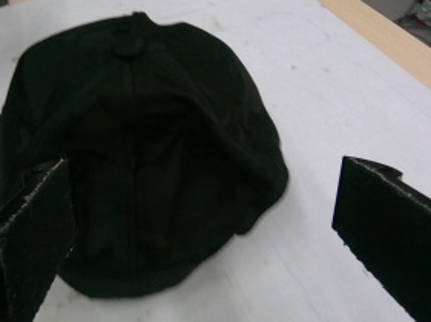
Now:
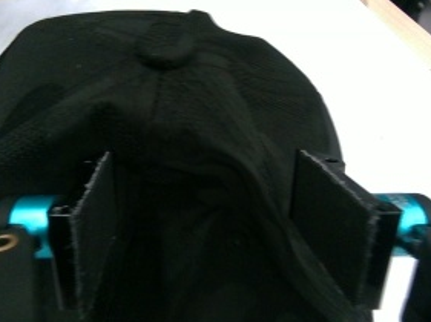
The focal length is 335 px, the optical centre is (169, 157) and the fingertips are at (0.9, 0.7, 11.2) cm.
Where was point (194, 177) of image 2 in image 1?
[167, 118]
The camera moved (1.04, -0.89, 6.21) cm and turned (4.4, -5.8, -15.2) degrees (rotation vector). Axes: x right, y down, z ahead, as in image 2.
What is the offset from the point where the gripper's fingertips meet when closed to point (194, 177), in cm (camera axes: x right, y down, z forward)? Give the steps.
Same point in image 1: (167, 118)
Lens distortion: small
Corrected for the turn = (167, 118) rotated by (-4.4, 5.8, 15.2) degrees = (207, 149)
Shift in y = 149 - 177 = -28 px
Pixels from centre = 149 - 157 = -8 px
Depth = (focal length * move down - pixels from centre * move ahead) / shift = (335 * (-0.89) - (-8) * 6.21) / (-28) = (-298.15 - (-49.68)) / (-28) = -248.47 / (-28) = 8.9 cm
Right of the camera = (x - centre x) * depth / focal length = (194 - 169) * 8.9 / 335 = 0.7 cm
Down from the camera = (y - centre y) * depth / focal length = (177 - 157) * 8.9 / 335 = 0.5 cm
From the fingertips = (right, down, depth) - fingertips = (0.7, 0.5, 8.9) - (0.9, 0.7, 11.2) = (-0.2, -0.2, -2.3) cm
Between the fingers? yes
